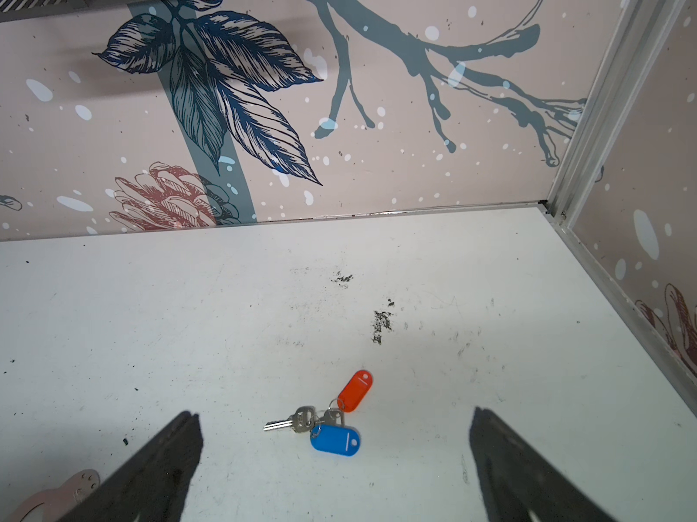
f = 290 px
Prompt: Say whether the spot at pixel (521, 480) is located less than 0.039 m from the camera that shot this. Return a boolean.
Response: False

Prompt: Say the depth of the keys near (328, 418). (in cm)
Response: 30.5 cm.

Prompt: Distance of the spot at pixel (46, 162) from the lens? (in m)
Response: 0.517 m.

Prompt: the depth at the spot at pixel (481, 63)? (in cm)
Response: 42.3 cm.

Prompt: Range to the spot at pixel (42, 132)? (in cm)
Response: 48.5 cm.

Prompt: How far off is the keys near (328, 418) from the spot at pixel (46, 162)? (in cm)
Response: 66.4 cm.

